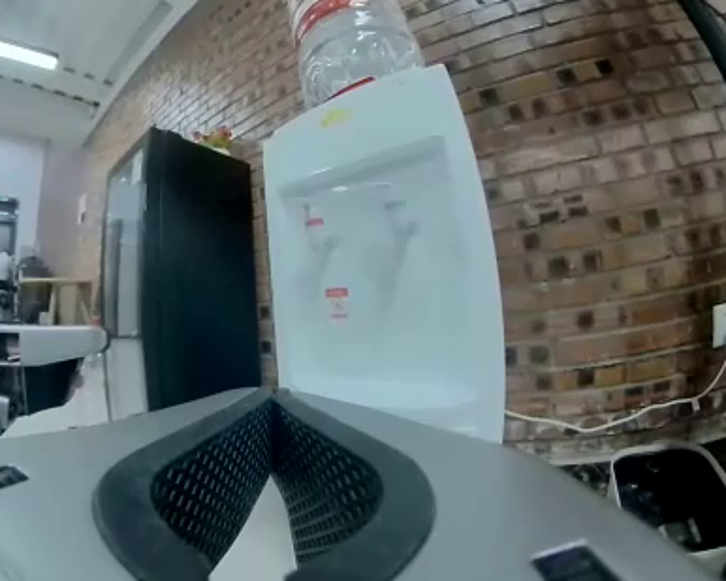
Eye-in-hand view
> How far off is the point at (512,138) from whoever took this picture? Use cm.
64.8 centimeters
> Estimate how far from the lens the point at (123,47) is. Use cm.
138.8 centimeters
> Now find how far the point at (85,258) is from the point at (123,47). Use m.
2.121 meters
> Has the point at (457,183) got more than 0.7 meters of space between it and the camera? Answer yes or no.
no
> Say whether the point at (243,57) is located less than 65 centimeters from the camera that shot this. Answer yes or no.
no
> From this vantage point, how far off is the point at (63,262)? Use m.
2.203 meters
